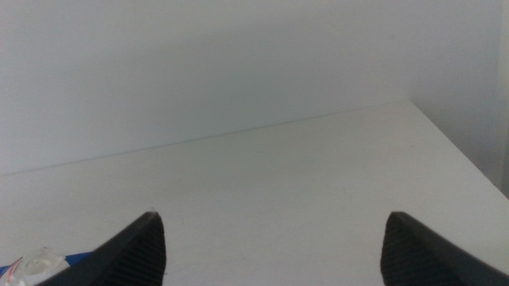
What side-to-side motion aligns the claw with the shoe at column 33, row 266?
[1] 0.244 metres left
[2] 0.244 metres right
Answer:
1
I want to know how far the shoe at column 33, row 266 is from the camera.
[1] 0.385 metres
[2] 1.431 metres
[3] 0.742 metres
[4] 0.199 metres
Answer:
1
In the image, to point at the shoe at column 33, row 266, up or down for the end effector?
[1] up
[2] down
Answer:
2
